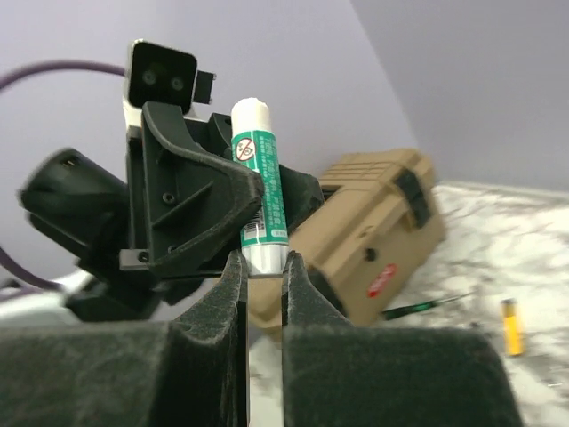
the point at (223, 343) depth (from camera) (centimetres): 6
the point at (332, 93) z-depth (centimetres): 81
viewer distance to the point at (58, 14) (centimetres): 59
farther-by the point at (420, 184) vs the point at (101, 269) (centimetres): 35
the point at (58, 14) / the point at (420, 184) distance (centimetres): 69
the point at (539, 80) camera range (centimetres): 57
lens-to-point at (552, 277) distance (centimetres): 54
